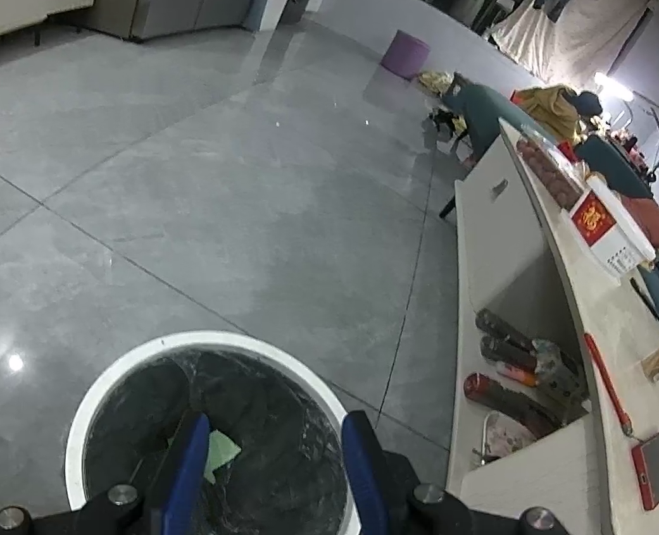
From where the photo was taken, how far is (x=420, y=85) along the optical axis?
3140 mm

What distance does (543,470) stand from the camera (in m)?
0.382

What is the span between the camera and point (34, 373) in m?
0.441

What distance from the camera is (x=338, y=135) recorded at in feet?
4.782

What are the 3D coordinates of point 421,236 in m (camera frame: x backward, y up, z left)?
(-1.216, 0.103, -0.293)

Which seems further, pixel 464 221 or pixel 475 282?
pixel 464 221

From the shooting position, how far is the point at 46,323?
1.644ft

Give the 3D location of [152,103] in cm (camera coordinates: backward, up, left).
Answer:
(-106.7, 54.1, 53.7)

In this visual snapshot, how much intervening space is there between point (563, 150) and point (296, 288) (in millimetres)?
1443

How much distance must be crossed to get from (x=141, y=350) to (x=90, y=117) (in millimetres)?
941

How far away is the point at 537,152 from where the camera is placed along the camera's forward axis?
77.3 cm

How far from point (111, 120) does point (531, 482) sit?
123.0 cm

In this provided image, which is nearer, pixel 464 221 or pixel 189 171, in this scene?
pixel 189 171

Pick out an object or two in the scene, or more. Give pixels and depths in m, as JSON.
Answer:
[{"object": "white low table", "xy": [590, 348], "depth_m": 0.368}, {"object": "green scrap", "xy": [222, 450], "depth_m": 0.428}, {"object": "white-rimmed trash bin", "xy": [128, 398], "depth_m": 0.296}]

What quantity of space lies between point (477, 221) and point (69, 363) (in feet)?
3.185

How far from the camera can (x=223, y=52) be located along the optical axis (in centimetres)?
164.6

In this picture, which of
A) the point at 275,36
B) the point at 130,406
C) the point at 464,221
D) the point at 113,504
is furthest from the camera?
the point at 275,36

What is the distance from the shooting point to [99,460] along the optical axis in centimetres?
24.8
